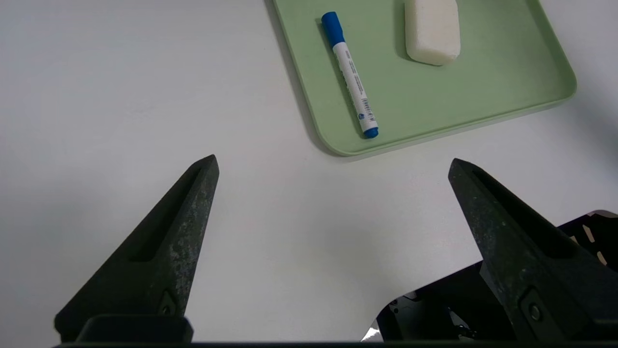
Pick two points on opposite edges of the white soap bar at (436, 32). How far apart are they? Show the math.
Real size ≈ 6.3 cm
Endpoints: (405, 32), (459, 32)
Apparent size = 459 − 405 = 54 px
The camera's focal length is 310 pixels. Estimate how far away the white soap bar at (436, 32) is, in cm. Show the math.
Depth = focal length × real size / apparent size = 310 × 6.3 / 54 = 36.2 cm
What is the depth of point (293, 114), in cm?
31.6
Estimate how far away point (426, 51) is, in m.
0.35
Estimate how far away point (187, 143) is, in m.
0.28
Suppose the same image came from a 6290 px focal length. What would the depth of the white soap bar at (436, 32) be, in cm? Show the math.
Depth = focal length × real size / apparent size = 6290 × 6.3 / 54 = 733.8 cm
